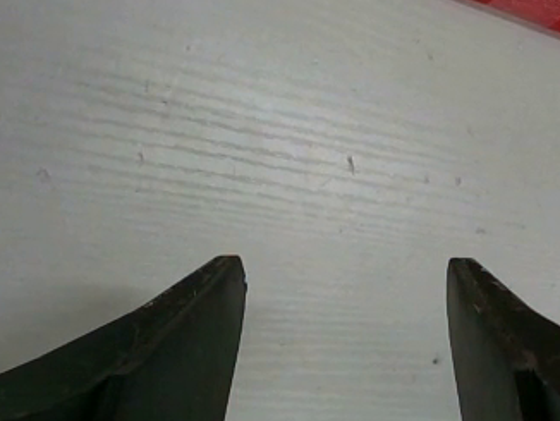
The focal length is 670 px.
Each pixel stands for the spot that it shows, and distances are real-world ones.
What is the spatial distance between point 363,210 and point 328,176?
1.6cm

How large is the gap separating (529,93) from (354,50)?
77 mm

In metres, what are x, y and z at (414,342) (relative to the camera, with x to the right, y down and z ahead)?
(0.045, 0.044, 0.222)

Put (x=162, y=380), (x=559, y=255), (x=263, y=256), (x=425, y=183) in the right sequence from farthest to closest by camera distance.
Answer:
(x=559, y=255)
(x=425, y=183)
(x=263, y=256)
(x=162, y=380)

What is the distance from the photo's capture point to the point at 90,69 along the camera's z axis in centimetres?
18.7

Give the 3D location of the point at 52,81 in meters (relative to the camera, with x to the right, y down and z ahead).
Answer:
(-0.058, -0.033, 0.183)

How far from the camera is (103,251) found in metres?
0.186

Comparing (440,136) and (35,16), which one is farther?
(440,136)

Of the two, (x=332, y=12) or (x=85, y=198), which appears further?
(x=332, y=12)

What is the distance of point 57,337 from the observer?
0.181 m

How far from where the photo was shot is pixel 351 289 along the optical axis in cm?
21.4

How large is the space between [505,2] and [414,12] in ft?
0.122

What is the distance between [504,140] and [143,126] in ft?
0.427

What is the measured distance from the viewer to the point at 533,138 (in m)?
0.247

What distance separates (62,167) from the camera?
0.183 metres

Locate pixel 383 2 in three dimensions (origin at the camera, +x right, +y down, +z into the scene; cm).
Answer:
(3.5, -7.0, 22.4)

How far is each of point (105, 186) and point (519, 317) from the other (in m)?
0.122

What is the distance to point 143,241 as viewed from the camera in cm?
19.0

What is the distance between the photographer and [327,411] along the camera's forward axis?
20.9 centimetres

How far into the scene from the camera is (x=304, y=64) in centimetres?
21.1

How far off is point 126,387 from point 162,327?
0.021 metres

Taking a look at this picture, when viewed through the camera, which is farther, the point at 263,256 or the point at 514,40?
the point at 514,40

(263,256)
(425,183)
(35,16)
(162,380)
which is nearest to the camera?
(162,380)
